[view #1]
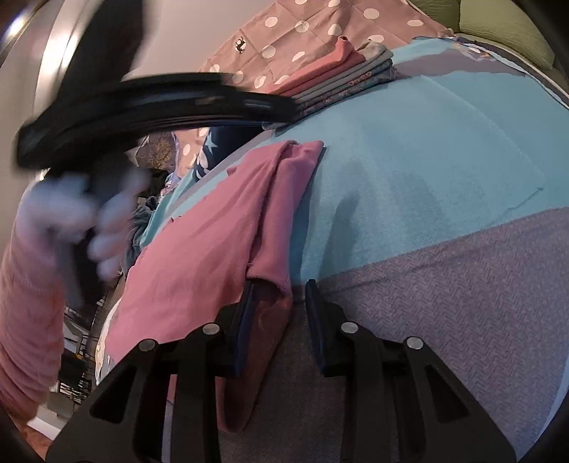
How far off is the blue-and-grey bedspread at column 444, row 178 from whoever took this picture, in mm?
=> Approx. 104 mm
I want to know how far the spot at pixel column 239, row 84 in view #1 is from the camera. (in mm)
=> Approx. 877 mm
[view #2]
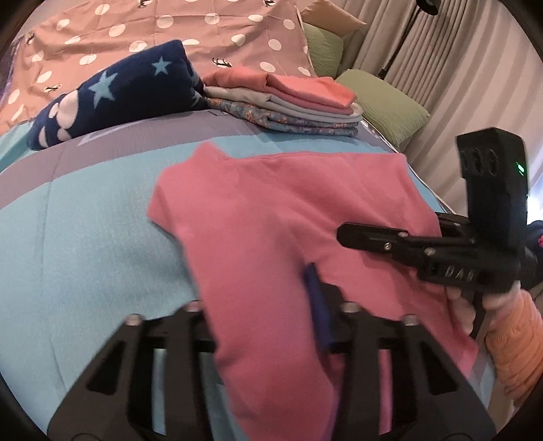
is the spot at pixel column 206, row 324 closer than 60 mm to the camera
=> No
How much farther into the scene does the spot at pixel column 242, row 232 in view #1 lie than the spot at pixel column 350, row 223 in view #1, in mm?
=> Approx. 25 mm
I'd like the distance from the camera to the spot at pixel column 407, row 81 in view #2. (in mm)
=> Approx. 807 mm
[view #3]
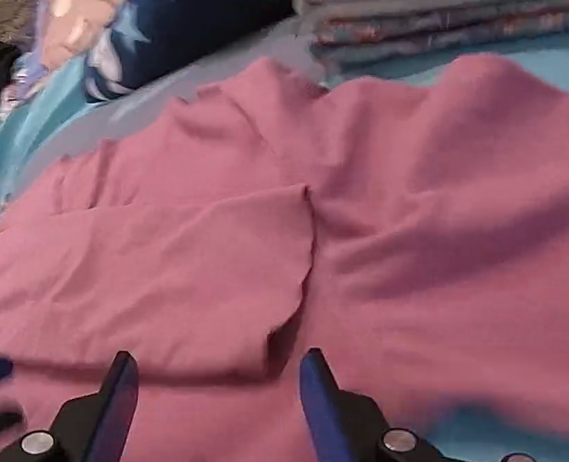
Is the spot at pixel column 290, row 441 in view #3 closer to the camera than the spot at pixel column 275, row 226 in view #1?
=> Yes
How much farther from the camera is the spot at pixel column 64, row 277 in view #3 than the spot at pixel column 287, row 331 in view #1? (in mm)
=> 130 mm
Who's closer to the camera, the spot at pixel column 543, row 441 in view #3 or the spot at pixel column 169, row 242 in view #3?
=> The spot at pixel column 543, row 441 in view #3
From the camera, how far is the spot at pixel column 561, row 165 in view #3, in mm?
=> Approx. 131 mm
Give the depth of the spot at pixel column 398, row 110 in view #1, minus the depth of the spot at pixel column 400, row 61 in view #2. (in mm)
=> -618 mm
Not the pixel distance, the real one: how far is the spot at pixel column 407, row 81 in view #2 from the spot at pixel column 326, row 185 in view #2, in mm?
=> Approx. 1225 mm
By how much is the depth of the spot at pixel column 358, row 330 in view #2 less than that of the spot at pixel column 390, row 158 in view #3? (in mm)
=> 101 mm
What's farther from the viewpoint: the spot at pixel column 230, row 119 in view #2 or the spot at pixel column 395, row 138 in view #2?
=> The spot at pixel column 395, row 138 in view #2
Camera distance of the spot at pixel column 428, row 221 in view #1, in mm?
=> Approx. 99 mm
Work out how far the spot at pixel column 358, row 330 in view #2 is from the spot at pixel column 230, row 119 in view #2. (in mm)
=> Approx. 260 mm
